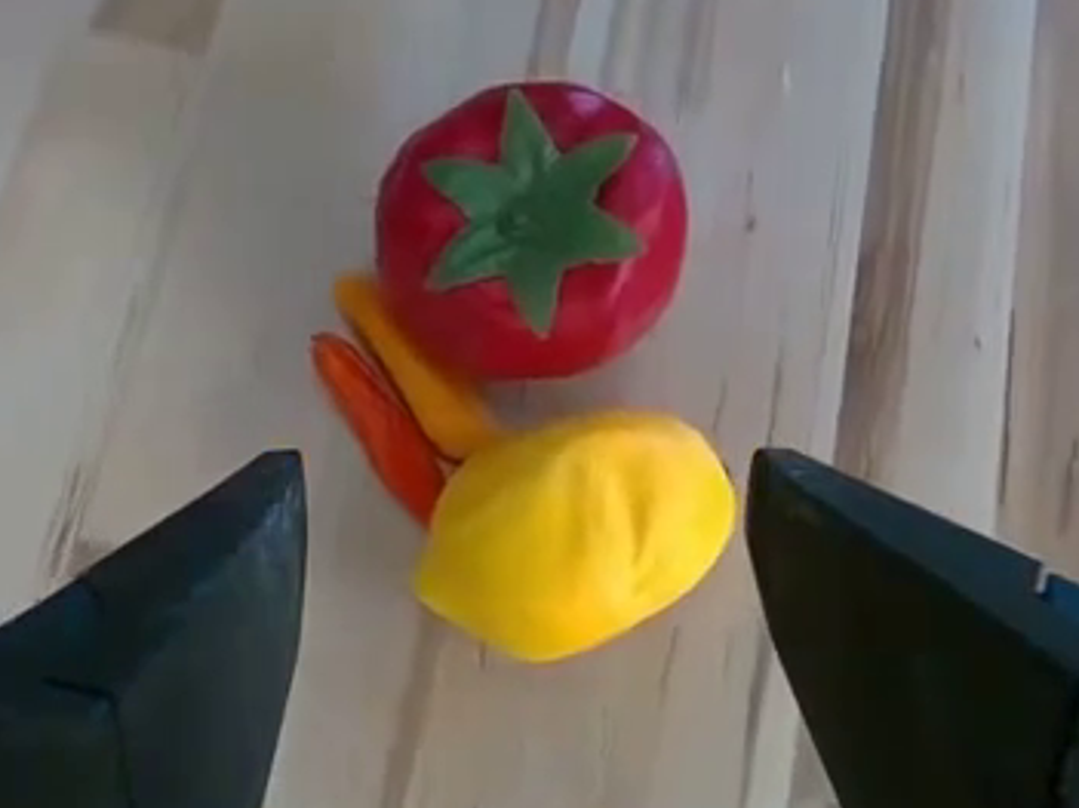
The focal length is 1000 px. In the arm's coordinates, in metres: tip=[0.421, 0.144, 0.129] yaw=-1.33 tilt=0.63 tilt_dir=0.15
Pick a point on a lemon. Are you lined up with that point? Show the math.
Lemon: pixel (573, 529)
Going straight down, the gripper lands at: (472, 541)
Error right in the image ≈ 0.019 m
Error up in the image ≈ 0.002 m
Image right, in the arm's axes = (cos(yaw), sin(yaw)) = (cos(-1.33), sin(-1.33)) = (0.238, -0.971)
Image up, in the arm's axes = (-sin(yaw), cos(yaw)) = (0.971, 0.238)
Move = error right × image right + error up × image up = 0.019 × (0.238, -0.971) + 0.002 × (0.971, 0.238) = (0.006, -0.018) m
Goal = tip + move = (0.421, 0.144) + (0.006, -0.018) = (0.427, 0.126) m
Distance to move = √(0.006² + (-0.018)²) = 0.019 m
Lined up (within 0.02 m)? 0.019 < 0.02, so yes
